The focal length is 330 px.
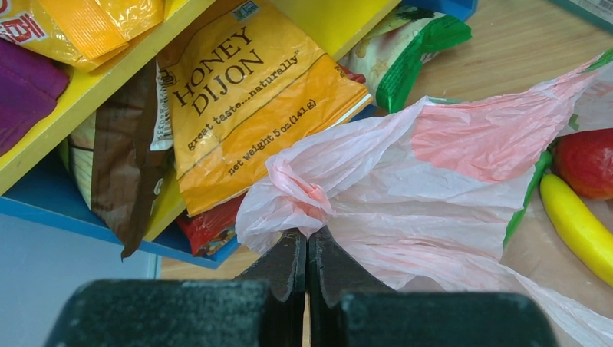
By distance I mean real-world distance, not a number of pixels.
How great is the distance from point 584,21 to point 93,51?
533mm

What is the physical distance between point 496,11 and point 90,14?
1.609 ft

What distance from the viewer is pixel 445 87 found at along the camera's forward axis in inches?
17.16

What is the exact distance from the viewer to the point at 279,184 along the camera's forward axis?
0.113 meters

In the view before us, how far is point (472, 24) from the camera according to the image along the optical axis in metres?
0.461

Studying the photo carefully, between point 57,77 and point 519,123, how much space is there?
25.4 centimetres

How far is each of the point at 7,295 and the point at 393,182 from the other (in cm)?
40.1

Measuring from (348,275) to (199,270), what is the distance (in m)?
0.403

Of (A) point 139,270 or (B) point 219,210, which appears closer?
(B) point 219,210

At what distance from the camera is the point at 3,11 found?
0.176 metres

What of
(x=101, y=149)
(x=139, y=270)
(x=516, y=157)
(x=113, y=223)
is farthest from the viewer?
(x=139, y=270)

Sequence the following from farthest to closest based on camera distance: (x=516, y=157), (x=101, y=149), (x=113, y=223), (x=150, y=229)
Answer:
(x=150, y=229)
(x=113, y=223)
(x=101, y=149)
(x=516, y=157)

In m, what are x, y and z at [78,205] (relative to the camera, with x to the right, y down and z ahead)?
(-0.184, 0.026, 0.268)

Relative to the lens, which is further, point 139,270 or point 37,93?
point 139,270

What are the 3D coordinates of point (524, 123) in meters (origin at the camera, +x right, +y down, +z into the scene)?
(0.096, -0.022, 0.143)

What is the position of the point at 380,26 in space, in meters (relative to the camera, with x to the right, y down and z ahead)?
(0.083, -0.165, 0.374)

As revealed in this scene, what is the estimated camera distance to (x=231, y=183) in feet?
0.878

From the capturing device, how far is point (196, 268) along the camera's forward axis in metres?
0.441

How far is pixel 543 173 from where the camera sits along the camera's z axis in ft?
1.104

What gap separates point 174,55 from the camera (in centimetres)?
31.3

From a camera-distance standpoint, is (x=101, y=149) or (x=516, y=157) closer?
(x=516, y=157)

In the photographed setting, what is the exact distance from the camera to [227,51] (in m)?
0.291

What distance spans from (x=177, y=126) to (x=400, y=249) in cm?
22.3
